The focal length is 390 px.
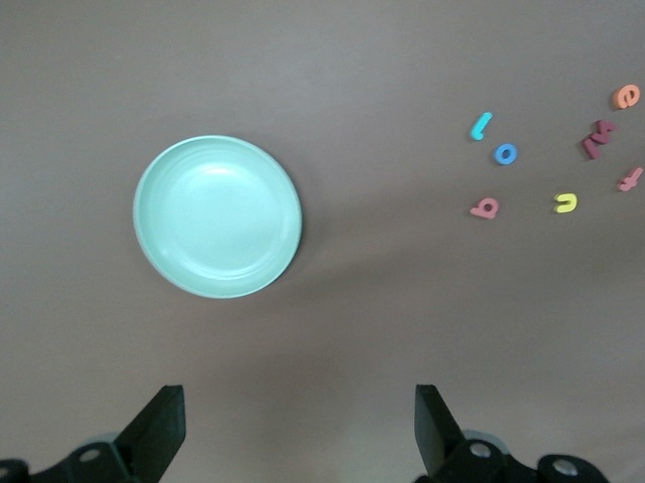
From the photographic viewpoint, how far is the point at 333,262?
1.671 feet

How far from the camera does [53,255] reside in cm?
49.9

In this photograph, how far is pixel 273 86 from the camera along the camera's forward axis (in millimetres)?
453

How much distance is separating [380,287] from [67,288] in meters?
0.414

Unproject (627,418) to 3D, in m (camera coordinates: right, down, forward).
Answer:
(0.454, 0.259, 0.583)

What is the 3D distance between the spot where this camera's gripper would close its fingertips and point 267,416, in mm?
452

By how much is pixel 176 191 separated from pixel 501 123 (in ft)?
1.322

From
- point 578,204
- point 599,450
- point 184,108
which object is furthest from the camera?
point 599,450

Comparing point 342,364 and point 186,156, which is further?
point 342,364

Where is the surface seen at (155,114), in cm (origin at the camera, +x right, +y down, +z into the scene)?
(-20.1, -15.6, 45.8)

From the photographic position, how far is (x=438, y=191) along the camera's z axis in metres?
0.489

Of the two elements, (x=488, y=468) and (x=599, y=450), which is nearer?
(x=488, y=468)

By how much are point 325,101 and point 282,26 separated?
93 mm

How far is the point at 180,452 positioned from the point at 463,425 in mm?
425

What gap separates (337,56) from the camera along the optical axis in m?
0.446

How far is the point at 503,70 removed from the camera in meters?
0.454

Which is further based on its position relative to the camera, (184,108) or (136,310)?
(136,310)

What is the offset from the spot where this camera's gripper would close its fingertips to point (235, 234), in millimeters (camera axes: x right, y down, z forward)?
(-103, -76, 328)

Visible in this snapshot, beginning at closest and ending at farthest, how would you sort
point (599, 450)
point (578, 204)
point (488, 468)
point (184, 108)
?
point (488, 468) → point (184, 108) → point (578, 204) → point (599, 450)

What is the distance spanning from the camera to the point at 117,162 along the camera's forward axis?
47.2 centimetres

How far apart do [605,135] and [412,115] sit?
0.776 feet

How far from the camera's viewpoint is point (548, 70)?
455mm

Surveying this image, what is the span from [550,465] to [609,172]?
51.5 cm

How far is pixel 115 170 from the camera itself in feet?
1.556

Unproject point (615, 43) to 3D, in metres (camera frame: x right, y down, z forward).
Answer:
(0.335, -0.235, 0.449)

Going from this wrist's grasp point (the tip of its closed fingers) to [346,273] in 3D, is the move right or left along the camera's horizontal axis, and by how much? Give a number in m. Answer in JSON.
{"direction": "right", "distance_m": 0.037}

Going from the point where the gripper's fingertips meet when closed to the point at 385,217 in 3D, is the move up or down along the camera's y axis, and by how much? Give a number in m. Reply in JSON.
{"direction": "up", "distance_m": 0.098}
